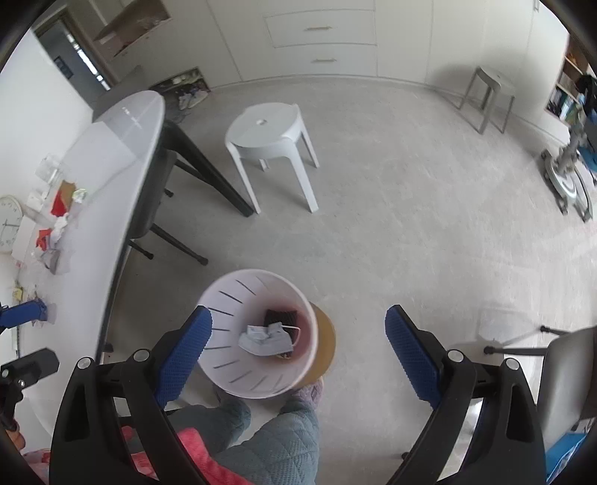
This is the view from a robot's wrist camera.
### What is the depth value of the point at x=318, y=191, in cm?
110.7 cm.

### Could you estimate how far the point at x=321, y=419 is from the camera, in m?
0.717 m.

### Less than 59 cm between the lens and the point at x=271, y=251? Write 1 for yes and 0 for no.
0

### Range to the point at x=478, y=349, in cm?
67.5 cm.

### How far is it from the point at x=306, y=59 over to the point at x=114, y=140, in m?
1.643 m.

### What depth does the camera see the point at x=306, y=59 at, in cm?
138.0 cm.

